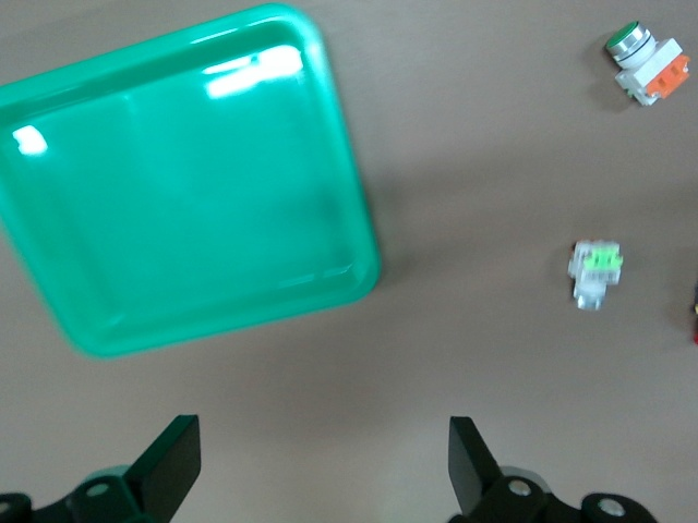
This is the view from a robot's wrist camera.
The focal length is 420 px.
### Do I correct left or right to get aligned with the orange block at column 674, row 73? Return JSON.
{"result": "right"}

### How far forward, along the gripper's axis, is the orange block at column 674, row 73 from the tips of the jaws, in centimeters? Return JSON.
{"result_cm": 20.0}

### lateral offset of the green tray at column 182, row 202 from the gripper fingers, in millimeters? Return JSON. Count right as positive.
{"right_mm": -156}

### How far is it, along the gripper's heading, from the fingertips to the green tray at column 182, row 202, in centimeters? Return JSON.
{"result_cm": 25.8}

